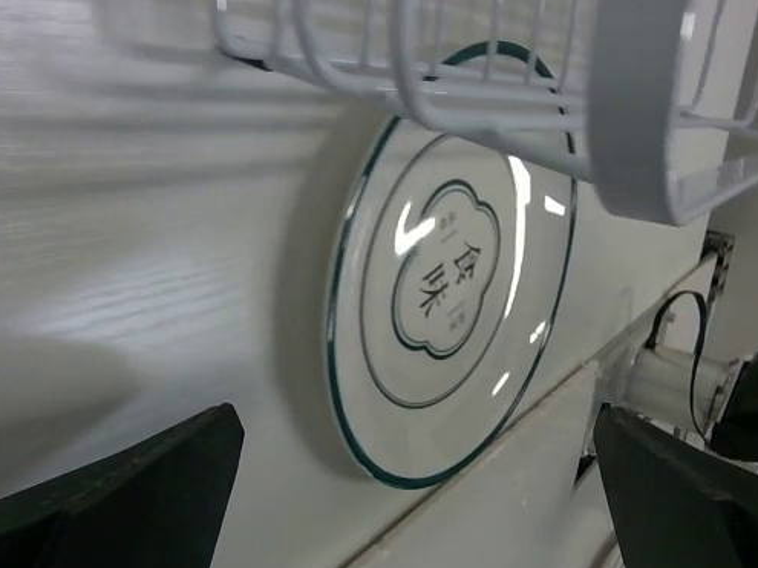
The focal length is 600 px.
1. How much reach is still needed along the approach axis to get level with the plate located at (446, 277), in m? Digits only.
0.100
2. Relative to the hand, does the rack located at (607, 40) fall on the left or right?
right
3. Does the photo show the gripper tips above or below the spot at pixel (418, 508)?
Above.
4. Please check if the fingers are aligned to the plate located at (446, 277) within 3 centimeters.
No.
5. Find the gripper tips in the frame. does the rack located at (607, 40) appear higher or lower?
Higher.
